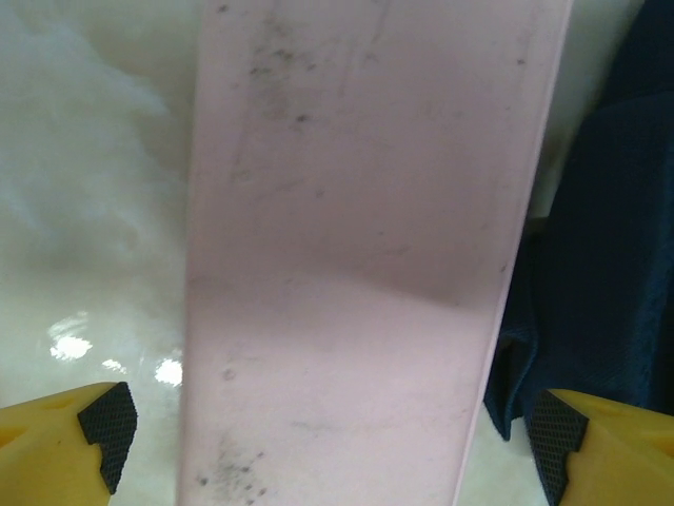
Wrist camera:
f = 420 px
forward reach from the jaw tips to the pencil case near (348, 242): 2.2 centimeters.
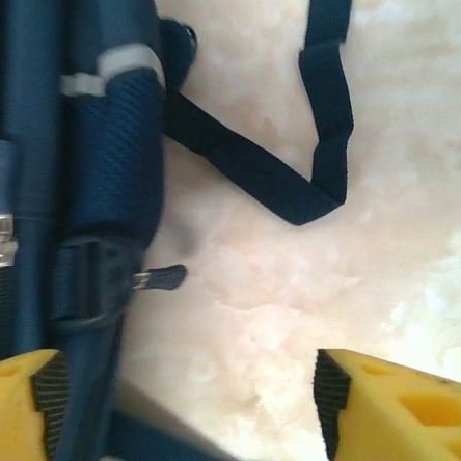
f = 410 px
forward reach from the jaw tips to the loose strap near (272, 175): 13.7 centimeters.
